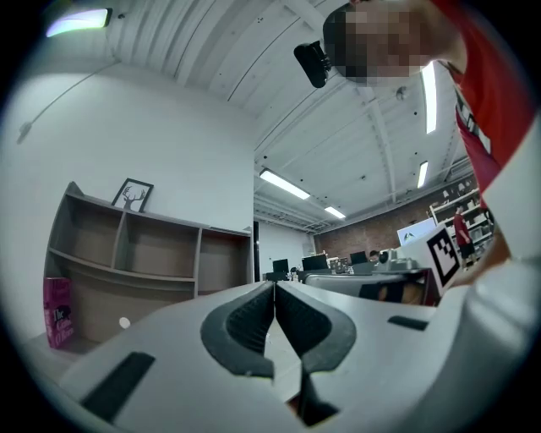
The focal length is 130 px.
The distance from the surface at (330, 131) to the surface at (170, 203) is 7.1 feet.
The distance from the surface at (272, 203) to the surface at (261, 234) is 3.8 feet.
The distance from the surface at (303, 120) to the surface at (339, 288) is 6.6 feet.
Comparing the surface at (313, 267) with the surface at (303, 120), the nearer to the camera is the surface at (303, 120).
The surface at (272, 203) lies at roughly 10.8 feet from the camera.
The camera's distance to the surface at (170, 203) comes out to 1.8 feet.
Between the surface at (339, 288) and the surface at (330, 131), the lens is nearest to the surface at (339, 288).
